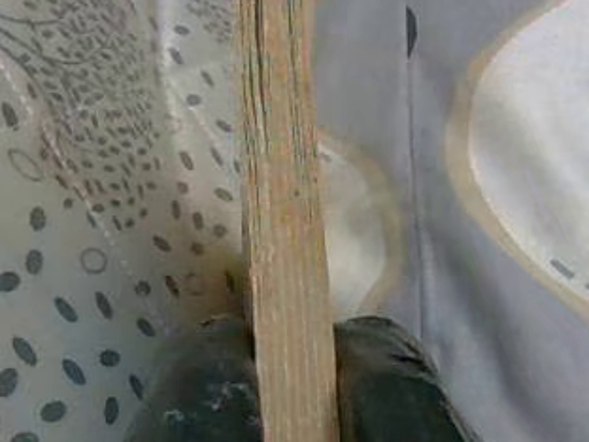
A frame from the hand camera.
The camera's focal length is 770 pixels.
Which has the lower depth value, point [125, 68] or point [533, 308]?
point [533, 308]
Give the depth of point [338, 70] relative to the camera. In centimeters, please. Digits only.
33.8
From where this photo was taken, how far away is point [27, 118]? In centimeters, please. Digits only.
22.0
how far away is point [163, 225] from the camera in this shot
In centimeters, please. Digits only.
25.2
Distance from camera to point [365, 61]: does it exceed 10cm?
Yes.
